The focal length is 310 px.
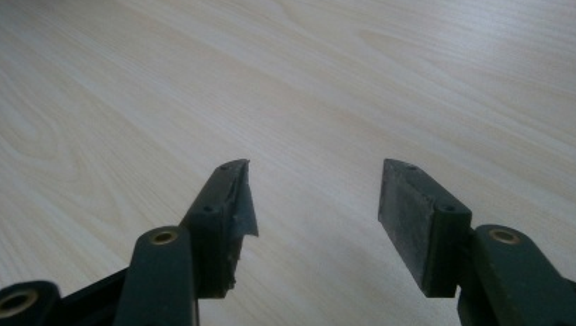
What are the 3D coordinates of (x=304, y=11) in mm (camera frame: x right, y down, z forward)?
(13, -118, 237)

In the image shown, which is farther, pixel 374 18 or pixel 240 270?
pixel 374 18

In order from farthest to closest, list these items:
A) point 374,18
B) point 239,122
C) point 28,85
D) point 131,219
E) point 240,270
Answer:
point 28,85
point 374,18
point 239,122
point 131,219
point 240,270

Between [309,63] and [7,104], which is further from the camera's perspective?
[7,104]

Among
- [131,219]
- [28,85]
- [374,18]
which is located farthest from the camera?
[28,85]

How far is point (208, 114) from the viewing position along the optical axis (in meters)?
0.20

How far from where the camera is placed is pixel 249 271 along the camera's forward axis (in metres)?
0.15

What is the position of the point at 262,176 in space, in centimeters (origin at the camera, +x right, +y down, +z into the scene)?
(-1.5, 0.8, 17.4)

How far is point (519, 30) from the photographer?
0.20m

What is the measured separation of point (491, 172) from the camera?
15.7cm

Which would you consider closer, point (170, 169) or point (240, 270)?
point (240, 270)

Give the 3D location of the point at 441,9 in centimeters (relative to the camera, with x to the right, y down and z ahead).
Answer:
(11.1, -11.1, 21.8)

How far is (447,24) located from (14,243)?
30.7 cm

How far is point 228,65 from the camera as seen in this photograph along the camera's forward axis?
0.724 ft

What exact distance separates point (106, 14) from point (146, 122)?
0.482ft

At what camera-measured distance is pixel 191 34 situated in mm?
244

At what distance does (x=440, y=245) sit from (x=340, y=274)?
3.15 inches

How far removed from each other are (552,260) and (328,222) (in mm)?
100

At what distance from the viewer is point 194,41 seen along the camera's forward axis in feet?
0.78

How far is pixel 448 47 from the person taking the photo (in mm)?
200

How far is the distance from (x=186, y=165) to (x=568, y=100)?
0.730ft

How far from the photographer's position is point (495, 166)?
15.8cm
